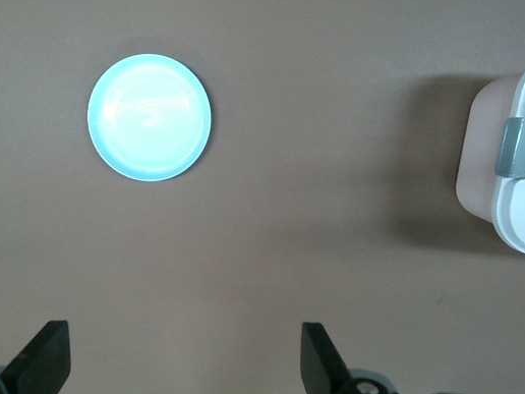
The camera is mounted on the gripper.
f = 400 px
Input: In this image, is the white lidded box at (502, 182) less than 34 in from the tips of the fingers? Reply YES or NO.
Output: YES
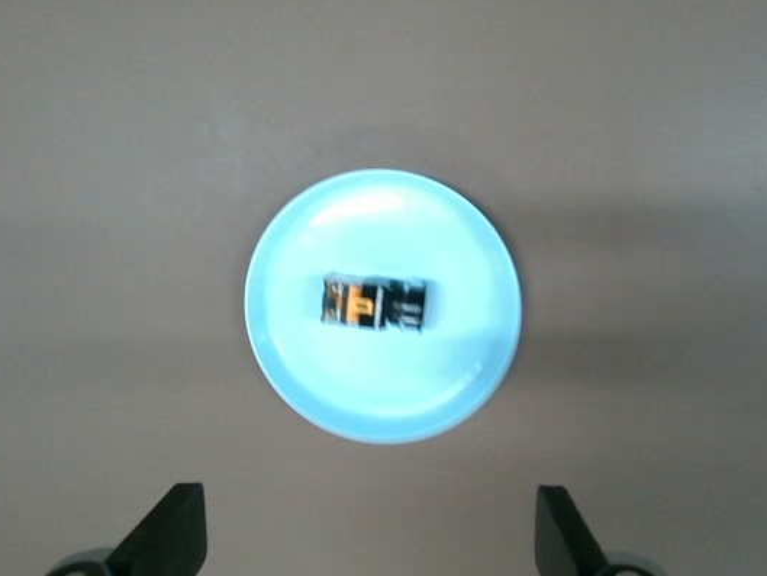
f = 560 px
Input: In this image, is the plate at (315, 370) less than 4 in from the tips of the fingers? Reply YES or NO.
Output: NO
